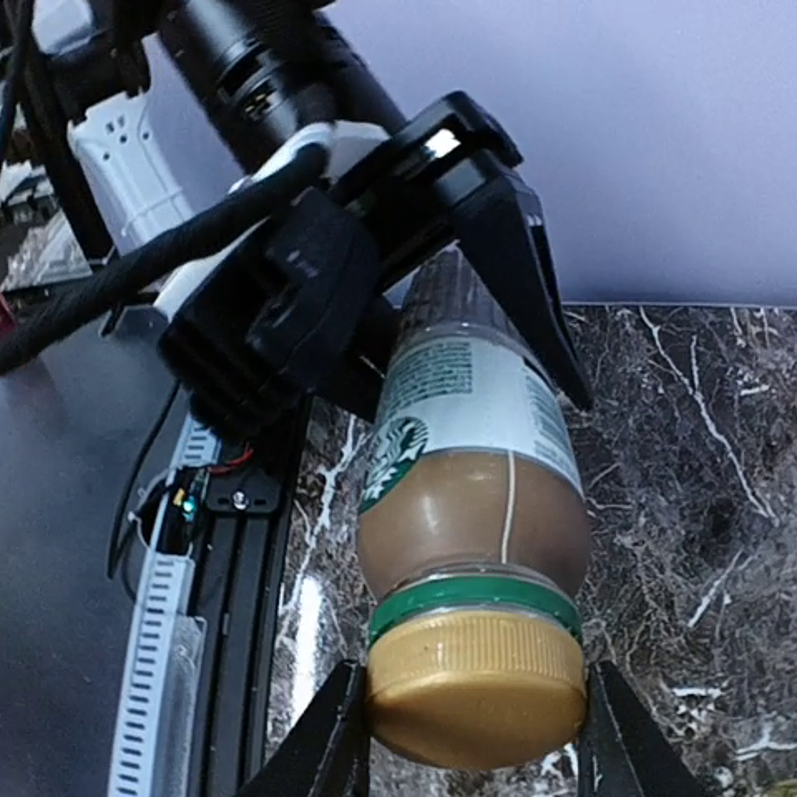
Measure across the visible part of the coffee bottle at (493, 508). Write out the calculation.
Actual size: about 4.6 cm
Edges: (361, 508), (583, 508)
Size in pixels = 583 - 361 = 222 px
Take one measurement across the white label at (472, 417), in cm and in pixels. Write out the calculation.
Actual size: about 4.4 cm
Edges: (377, 425), (561, 410)
Size in pixels = sqrt((561 - 377)^2 + (425 - 410)^2) = 185 px
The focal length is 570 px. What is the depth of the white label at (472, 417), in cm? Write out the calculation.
Depth = focal length * actual size / size in pixels = 570 * 4.4 / 185 = 13.6 cm
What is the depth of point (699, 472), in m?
0.488
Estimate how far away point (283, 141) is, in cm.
15.0
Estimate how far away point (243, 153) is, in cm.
15.9
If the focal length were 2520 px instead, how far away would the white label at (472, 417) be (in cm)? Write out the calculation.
Depth = focal length * actual size / size in pixels = 2520 * 4.4 / 185 = 59.9 cm
